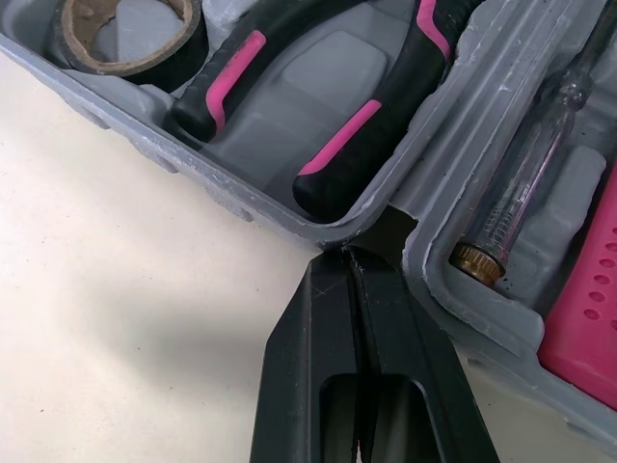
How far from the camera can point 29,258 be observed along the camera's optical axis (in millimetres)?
113

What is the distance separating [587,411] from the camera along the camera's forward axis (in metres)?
0.073

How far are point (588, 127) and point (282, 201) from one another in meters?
0.094

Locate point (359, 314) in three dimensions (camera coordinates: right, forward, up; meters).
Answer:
(0.009, 0.068, -0.015)

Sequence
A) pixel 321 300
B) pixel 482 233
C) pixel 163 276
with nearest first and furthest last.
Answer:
pixel 321 300 < pixel 482 233 < pixel 163 276

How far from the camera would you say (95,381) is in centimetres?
10.2

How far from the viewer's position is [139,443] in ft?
0.320

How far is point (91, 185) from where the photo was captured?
4.71 inches

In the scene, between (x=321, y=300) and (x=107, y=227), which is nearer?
(x=321, y=300)

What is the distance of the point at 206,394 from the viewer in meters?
0.101

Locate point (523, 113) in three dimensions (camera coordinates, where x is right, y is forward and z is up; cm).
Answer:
(5.8, 10.2, 3.1)

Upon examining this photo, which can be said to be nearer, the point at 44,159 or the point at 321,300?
the point at 321,300

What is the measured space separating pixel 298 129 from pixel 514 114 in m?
0.057

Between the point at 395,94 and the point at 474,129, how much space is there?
0.021m

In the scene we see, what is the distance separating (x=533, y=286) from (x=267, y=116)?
0.085 meters

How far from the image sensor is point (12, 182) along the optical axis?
12.0 centimetres

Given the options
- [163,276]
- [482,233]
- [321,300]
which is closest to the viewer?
[321,300]

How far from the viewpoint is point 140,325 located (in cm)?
10.7

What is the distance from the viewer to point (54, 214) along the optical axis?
11.7 centimetres

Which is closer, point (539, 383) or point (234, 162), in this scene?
point (539, 383)

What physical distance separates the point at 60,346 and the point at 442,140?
4.60 inches

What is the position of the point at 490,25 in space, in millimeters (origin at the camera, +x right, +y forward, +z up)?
(51, 107, 58)
